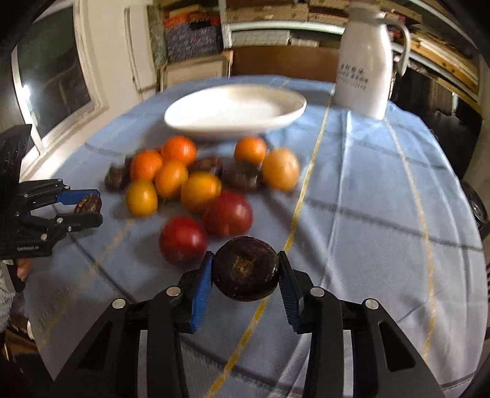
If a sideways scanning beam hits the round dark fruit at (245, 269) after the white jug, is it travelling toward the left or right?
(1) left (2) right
1
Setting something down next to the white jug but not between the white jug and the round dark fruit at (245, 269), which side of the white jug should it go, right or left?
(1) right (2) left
1
